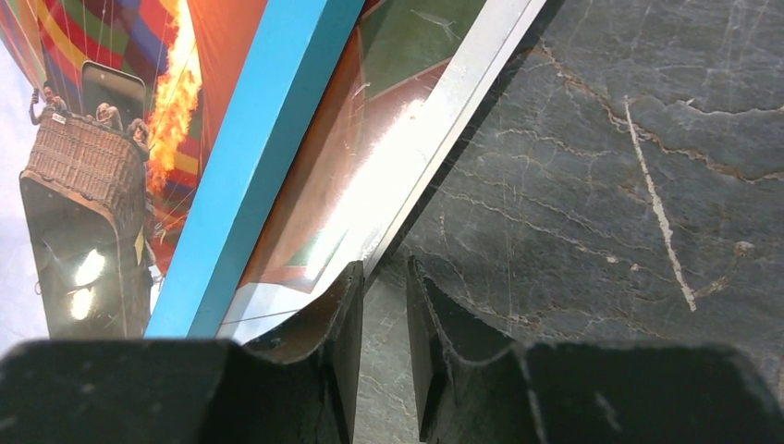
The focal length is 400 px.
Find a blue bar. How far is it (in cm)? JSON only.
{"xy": [303, 31], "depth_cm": 12.4}
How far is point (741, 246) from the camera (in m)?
0.117
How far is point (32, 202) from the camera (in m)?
0.220
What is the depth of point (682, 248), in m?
0.122
